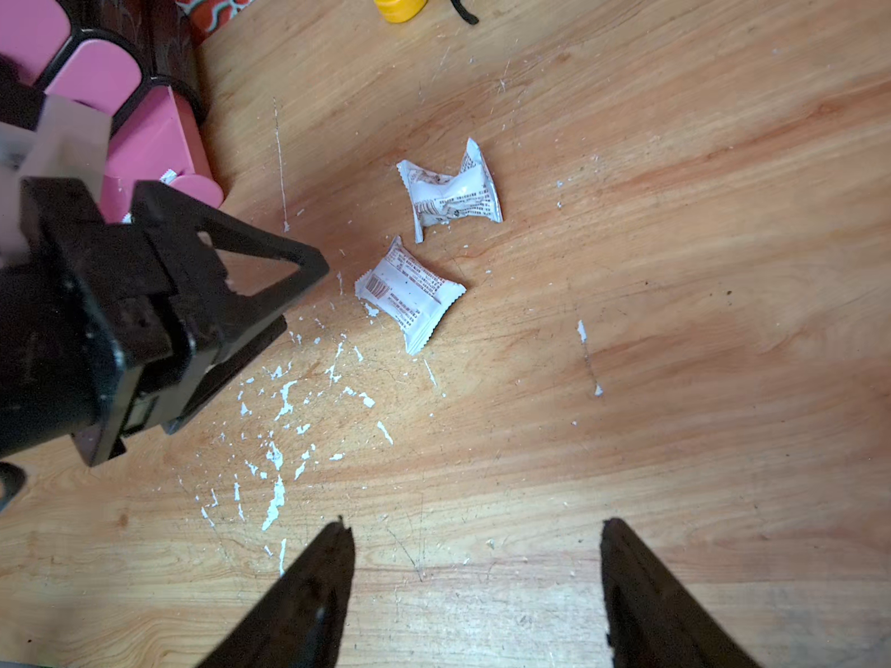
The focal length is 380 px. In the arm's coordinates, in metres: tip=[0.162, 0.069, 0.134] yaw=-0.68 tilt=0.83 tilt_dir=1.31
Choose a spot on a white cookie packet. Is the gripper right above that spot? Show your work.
White cookie packet: pixel (446, 197)
Going straight down, the gripper lands at: (571, 490)
Offset right in the image ≈ -0.064 m
Offset up in the image ≈ 0.170 m
Image right, in the arm's axes = (cos(yaw), sin(yaw)) = (cos(-0.68), sin(-0.68)) = (0.778, -0.629)
Image up, in the arm's axes = (-sin(yaw), cos(yaw)) = (0.629, 0.778)
Move = offset right * image right + offset up * image up = -0.064 * (0.778, -0.629) + 0.170 * (0.629, 0.778) = (0.057, 0.173) m
Target = tip + move = (0.162, 0.069) + (0.057, 0.173) = (0.219, 0.242) m
Distance to move = sqrt(0.057^2 + 0.173^2) = 0.182 m
Lined up (within 0.02 m)? 0.182 >= 0.02, so no
